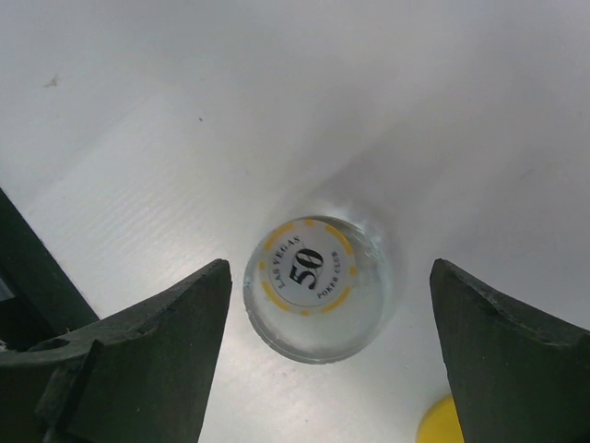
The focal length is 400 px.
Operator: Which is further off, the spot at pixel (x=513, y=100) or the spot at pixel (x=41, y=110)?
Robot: The spot at pixel (x=41, y=110).
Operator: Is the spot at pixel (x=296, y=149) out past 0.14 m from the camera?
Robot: Yes.
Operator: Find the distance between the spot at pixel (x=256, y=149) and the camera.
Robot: Approx. 0.178 m.
